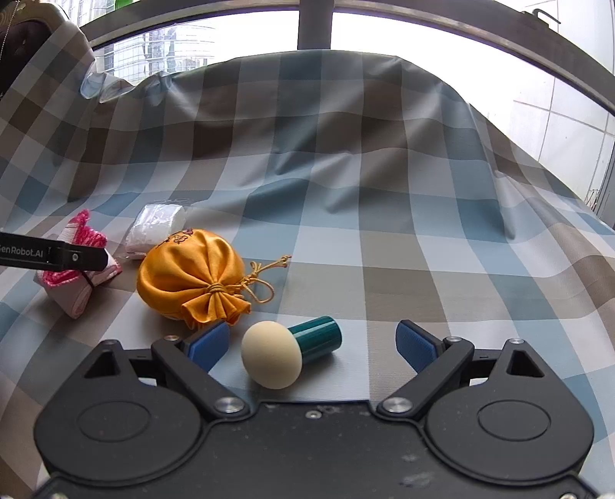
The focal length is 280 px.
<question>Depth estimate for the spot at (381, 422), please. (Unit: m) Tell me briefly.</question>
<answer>The spot at (381, 422) has a depth from the camera of 0.051 meters.</answer>
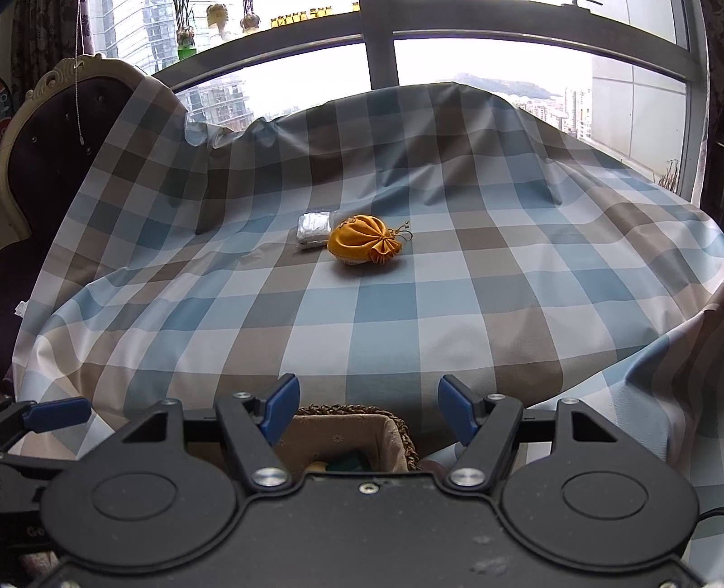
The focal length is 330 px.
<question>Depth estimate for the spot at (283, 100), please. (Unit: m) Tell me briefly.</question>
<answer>The spot at (283, 100) has a depth from the camera of 0.824 meters.</answer>
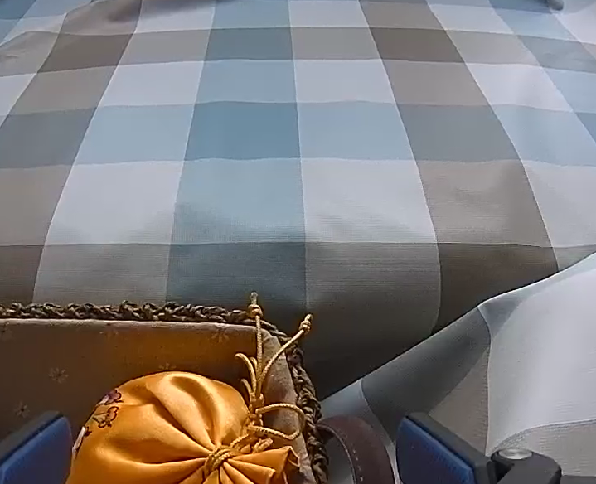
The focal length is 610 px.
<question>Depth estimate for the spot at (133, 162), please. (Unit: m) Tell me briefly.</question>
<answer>The spot at (133, 162) has a depth from the camera of 0.326 meters.</answer>
